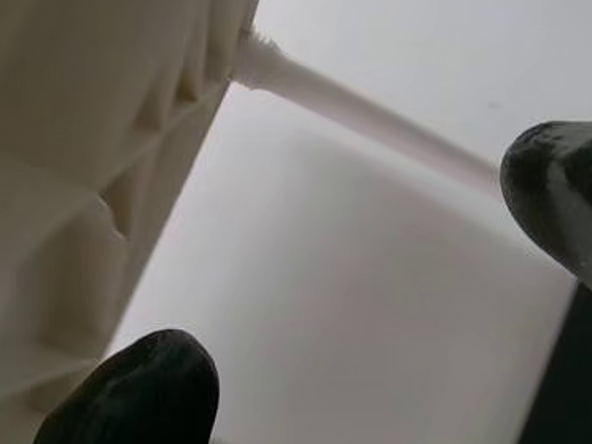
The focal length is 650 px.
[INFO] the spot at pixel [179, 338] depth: 105 mm
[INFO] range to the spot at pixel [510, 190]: 98 mm
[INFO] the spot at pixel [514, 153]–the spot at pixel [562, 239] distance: 21 mm
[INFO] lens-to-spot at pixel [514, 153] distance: 102 mm
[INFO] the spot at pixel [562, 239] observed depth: 85 mm
